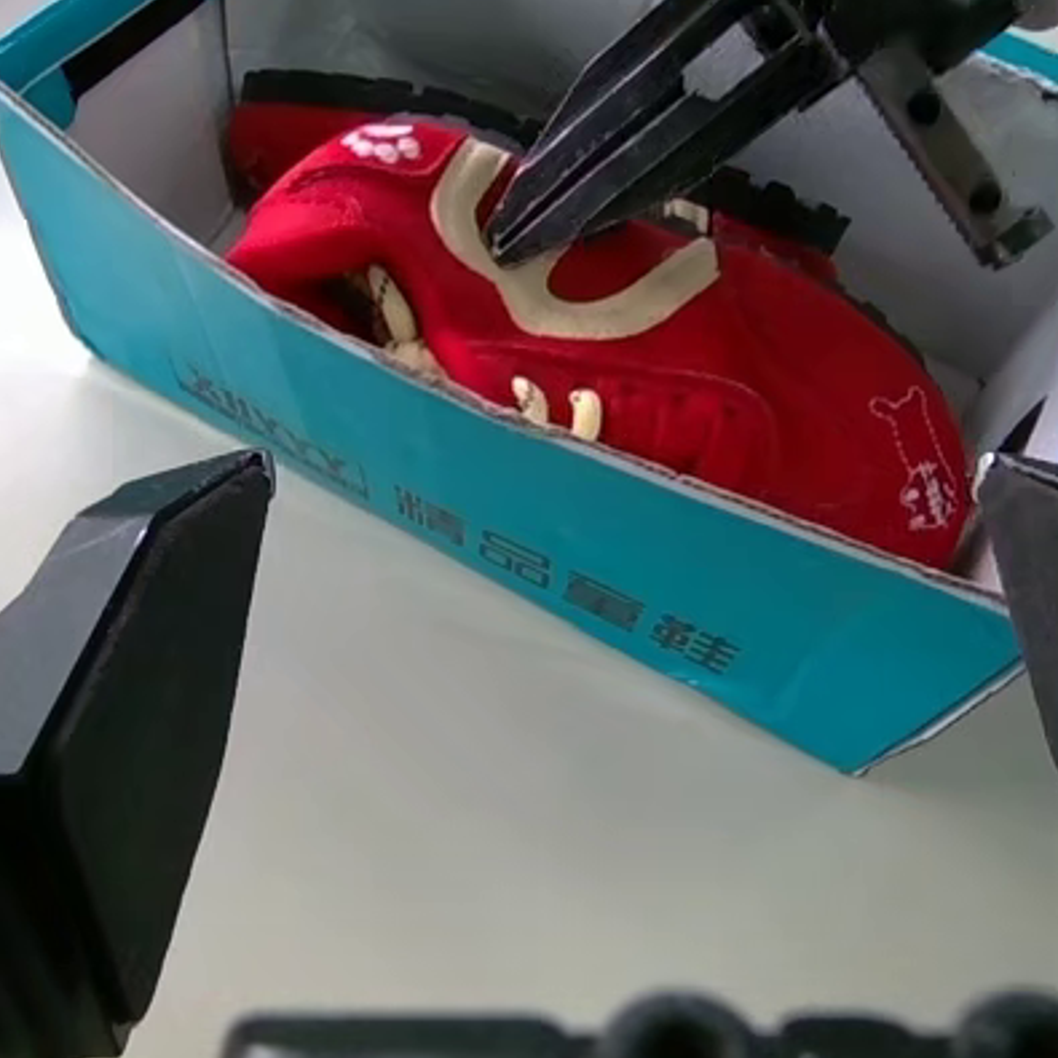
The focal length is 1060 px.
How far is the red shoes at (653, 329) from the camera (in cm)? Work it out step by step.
Physical size ≈ 15.7 cm
Endpoints: (266, 186), (961, 444)
Apparent size = √((961 − 266)² + (444 − 186)²) = 741 px
Depth = focal length × physical size ÷ apparent size = 1060 × 15.7 ÷ 741 = 22.5 cm
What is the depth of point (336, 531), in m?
0.226
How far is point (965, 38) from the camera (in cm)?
16.6
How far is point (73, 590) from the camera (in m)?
0.070
